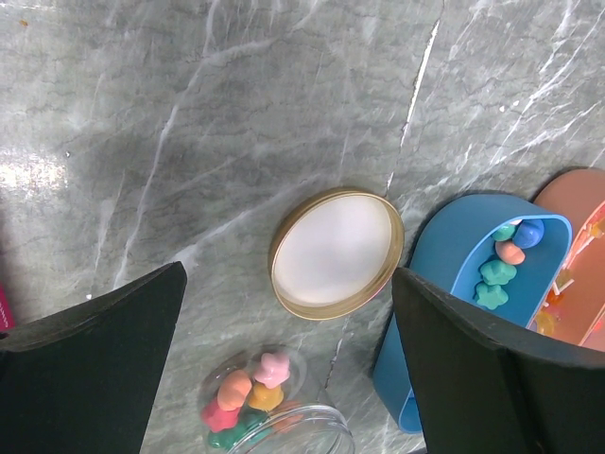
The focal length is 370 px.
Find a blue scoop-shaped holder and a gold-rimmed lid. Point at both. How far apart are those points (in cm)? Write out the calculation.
Blue scoop-shaped holder: pixel (455, 245), depth ≈ 21.6 cm
Gold-rimmed lid: pixel (337, 248), depth ≈ 22.1 cm
Difference across the image ≈ 6.9 cm
Depth difference = 22.1 − 21.6 = 0.5 cm
Distance = √(difference across the image² + depth difference²) = √(6.9² + 0.5²) = 6.9 cm
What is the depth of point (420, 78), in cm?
19.2
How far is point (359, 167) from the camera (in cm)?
20.3
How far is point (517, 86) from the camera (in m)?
0.22
